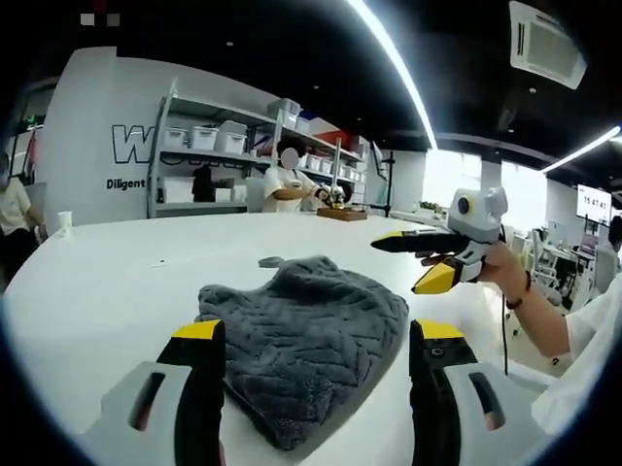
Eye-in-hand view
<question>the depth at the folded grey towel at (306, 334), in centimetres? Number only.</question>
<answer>15.9</answer>
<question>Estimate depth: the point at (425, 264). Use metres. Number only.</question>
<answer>0.280</answer>
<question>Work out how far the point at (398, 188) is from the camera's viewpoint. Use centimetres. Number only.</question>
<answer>516.0</answer>
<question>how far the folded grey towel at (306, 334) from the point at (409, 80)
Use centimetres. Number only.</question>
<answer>280.7</answer>
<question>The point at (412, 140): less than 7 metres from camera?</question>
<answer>Yes.</answer>
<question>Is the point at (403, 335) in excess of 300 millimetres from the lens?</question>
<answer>No.</answer>
